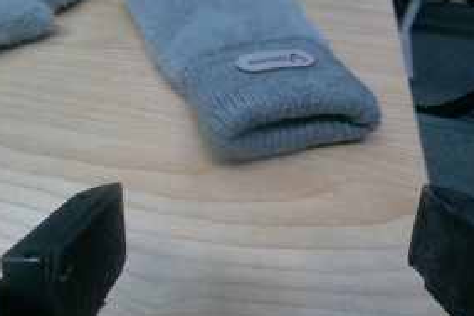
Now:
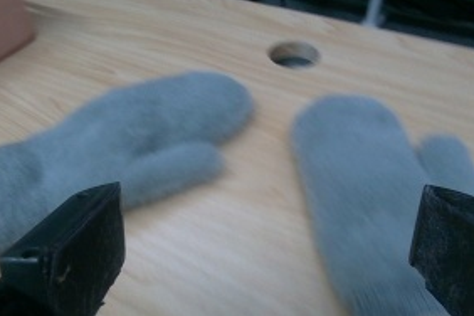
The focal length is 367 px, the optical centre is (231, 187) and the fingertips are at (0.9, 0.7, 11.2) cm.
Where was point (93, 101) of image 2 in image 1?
out of view
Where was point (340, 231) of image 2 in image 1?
[167, 32]
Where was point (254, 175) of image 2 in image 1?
[92, 32]
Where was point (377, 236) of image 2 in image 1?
[200, 24]
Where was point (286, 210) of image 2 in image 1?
[125, 49]
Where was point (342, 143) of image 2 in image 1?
out of view
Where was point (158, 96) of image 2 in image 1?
out of view
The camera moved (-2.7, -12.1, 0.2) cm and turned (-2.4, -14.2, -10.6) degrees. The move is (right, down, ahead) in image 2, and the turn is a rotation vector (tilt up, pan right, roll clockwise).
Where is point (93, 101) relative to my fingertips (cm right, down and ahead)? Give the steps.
Match in image 1: out of view, so can't triangulate
Depth ~ 27.2 cm
Right of the camera = (x - centre x) * depth / focal length = (93 - 231) * 27.2 / 367 = -10.2 cm
Down from the camera = (y - centre y) * depth / focal length = (101 - 187) * 27.2 / 367 = -6.4 cm
Offset = (right, down, depth) - fingertips = (-10.2, -6.4, 27.2) - (0.9, 0.7, 11.2) = (-11.1, -7.1, 16.0) cm
Is that point where the fingertips would close? no
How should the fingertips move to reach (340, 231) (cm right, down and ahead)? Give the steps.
Match in image 1: (167, 32)
Lens distortion: small
With the camera's turn undone = (167, 32) rotated by (2.4, 14.2, 10.6) degrees = (289, 13)
Disparity in y = 13 - 231 = -218 px
Pixels from centre = 13 - 187 = -174 px
Depth = (focal length * move down - pixels from centre * move ahead) / disparity = (367 * (-12.1) - (-174) * 0.2) / (-218) = (-4440.7 - (-34.8)) / (-218) = -4405.9 / (-218) = 20.2 cm
Right of the camera = (x - centre x) * depth / focal length = (340 - 231) * 20.2 / 367 = 6.0 cm
Down from the camera = (y - centre y) * depth / focal length = (231 - 187) * 20.2 / 367 = 2.4 cm
Offset = (right, down, depth) - fingertips = (6.0, 2.4, 20.2) - (0.9, 0.7, 11.2) = (5.1, 1.7, 9.0) cm
Is that point where the fingertips would close? no
